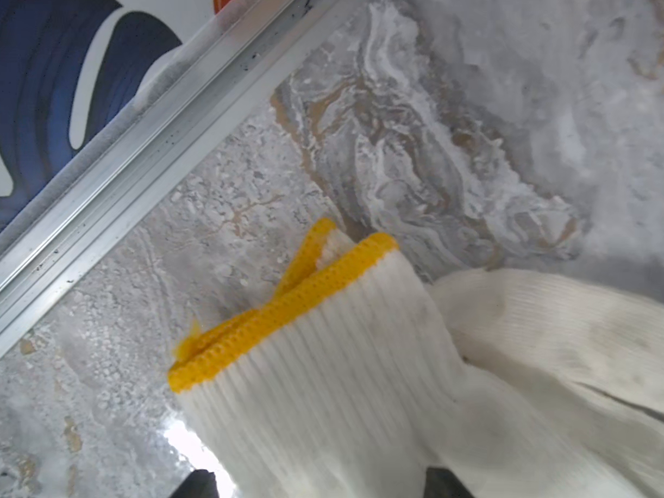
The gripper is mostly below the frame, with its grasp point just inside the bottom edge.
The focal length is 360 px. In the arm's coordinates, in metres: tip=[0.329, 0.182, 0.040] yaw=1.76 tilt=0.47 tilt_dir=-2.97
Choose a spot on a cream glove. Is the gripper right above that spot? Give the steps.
Cream glove: pixel (332, 396)
Going straight down, the gripper lands at: (323, 465)
Gap right in the image ≈ 0.003 m
Gap up in the image ≈ 0.020 m
Image right, in the arm's axes = (cos(yaw), sin(yaw)) = (cos(1.76), sin(1.76)) = (-0.188, 0.982)
Image up, in the arm's axes = (-sin(yaw), cos(yaw)) = (-0.982, -0.188)
Move = gap right * image right + gap up * image up = 0.003 * (-0.188, 0.982) + 0.020 * (-0.982, -0.188) = (-0.020, -0.001) m
Goal = tip + move = (0.329, 0.182) + (-0.020, -0.001) = (0.309, 0.181) m
Distance to move = sqrt((-0.020)^2 + (-0.001)^2) = 0.02002 m
Lined up (within 0.02 m)? 0.02002 >= 0.02, so no
